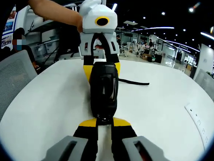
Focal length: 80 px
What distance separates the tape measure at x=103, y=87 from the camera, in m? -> about 0.11 meters
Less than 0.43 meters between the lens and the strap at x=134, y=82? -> yes
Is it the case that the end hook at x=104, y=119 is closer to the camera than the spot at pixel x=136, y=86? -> yes
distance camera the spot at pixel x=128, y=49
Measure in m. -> about 4.52 meters
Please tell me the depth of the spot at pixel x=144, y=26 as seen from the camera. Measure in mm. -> about 4281 millimeters
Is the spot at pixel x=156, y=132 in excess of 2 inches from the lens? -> yes
